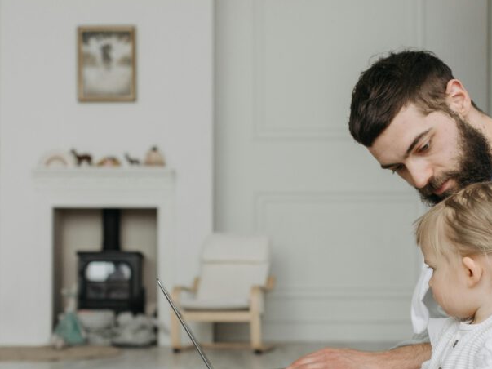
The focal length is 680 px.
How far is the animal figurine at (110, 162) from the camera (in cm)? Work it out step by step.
Edges: (95, 164), (121, 164)
Real size ≈ 17.4 cm
Size in the image = 121 - 95 = 26 px
Depth = focal length · real size / size in the image = 680 · 17.4 / 26 = 455.1 cm
